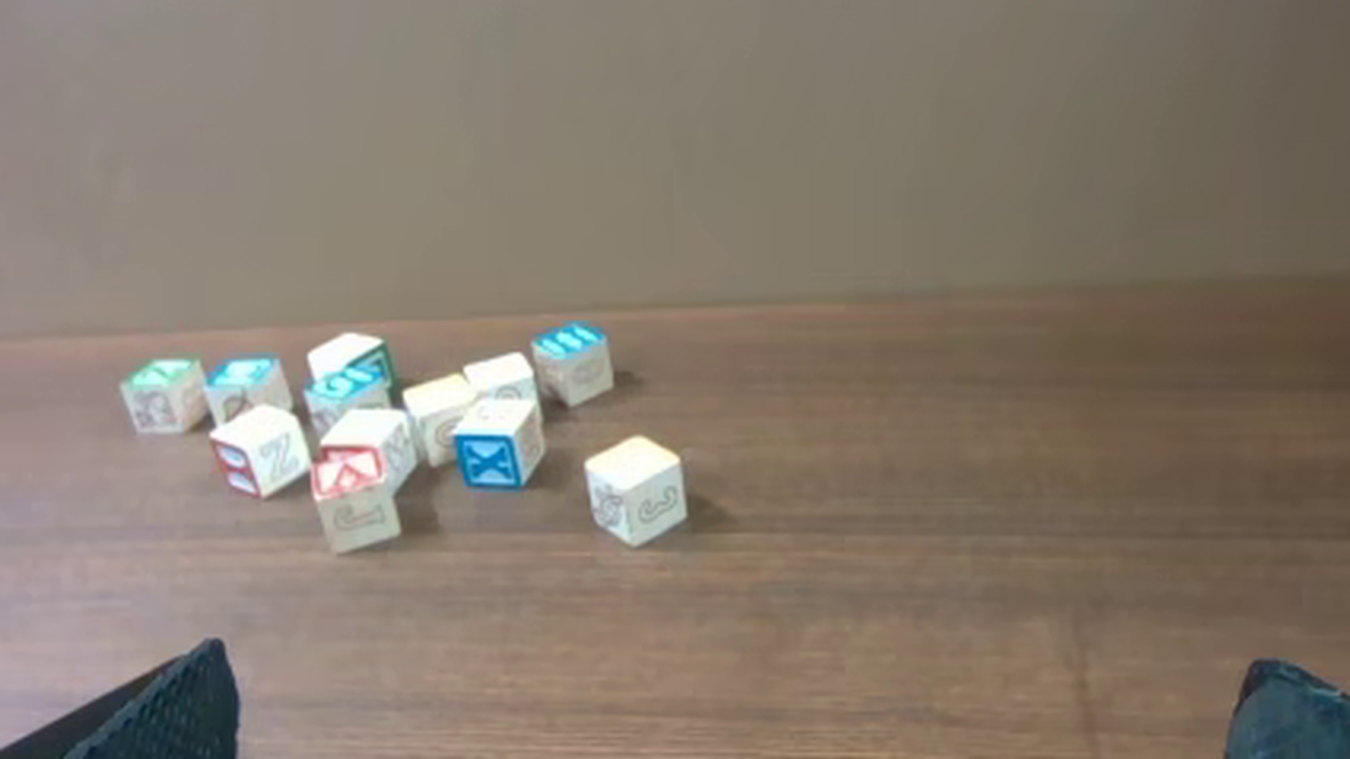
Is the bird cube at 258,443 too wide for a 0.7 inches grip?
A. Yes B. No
A.
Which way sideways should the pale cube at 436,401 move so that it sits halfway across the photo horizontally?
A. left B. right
B.
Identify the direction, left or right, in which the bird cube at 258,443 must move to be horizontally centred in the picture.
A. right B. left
A.
